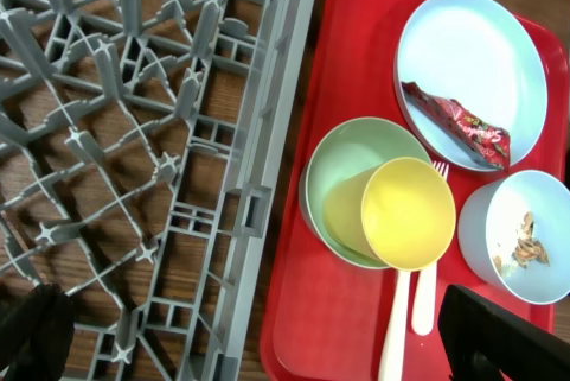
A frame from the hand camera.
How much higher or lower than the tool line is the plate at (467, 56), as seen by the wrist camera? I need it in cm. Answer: 0.1 up
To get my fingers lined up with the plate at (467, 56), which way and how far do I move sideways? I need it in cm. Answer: 22.3 to the right
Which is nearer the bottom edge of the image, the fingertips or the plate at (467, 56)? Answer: the fingertips
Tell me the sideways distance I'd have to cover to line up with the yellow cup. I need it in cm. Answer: 11.1 to the right
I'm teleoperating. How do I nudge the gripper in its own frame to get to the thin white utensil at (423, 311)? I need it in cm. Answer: 15.2 to the right, 19.6 down and 18.4 forward
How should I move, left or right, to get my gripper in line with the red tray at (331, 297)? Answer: right
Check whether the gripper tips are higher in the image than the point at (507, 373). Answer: yes
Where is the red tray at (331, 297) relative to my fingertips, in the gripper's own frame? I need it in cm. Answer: 6.5 to the right, 17.4 down and 17.9 forward
